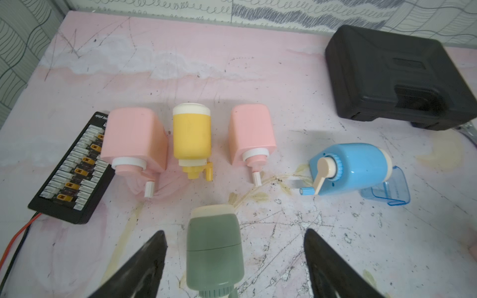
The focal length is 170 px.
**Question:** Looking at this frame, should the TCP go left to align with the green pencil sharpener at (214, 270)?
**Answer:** Yes

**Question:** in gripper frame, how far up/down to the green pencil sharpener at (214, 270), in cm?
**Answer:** 7.2 down

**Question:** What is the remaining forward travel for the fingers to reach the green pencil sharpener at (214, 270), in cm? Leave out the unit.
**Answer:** 2.3

